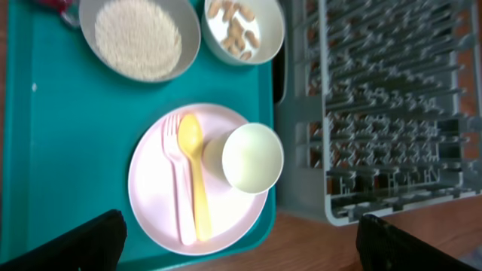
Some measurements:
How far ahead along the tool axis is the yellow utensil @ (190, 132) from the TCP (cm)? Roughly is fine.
roughly 21 centimetres

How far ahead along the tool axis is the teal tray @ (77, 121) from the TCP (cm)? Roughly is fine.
roughly 17 centimetres

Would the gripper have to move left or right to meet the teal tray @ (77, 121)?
left

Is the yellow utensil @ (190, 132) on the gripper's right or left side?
left

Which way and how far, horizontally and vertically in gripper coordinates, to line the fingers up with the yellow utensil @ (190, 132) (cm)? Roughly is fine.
left 6 centimetres, then down 6 centimetres

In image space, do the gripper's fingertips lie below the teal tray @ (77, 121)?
yes

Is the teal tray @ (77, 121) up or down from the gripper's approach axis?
down

